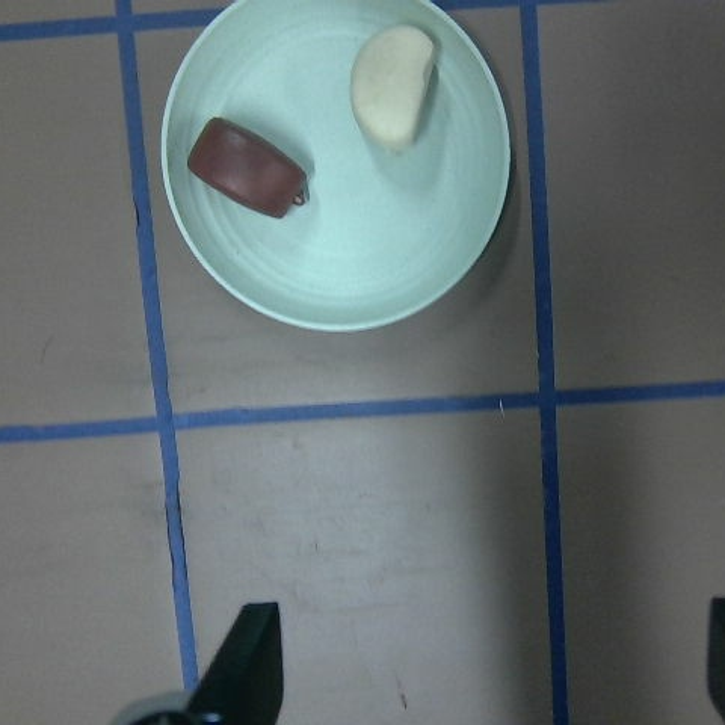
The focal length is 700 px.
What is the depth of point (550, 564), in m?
0.45
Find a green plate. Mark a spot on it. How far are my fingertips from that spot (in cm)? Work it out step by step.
Where the fingertips would meet: pixel (490, 615), depth ~ 16.0 cm
Green plate: pixel (390, 230), depth ~ 42.8 cm
Ahead = object depth - fingertip depth = 42.8 - 16.0 = 26.8 cm
Right of the fingertips ~ -4.1 cm
Down from the fingertips ~ -13.9 cm
Straight-line distance = sqrt(ahead**2 + right**2 + down**2) = sqrt(26.8**2 + (-4.1)**2 + (-13.9)**2) = 30.5 cm
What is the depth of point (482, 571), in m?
0.45
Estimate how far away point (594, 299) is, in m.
0.43
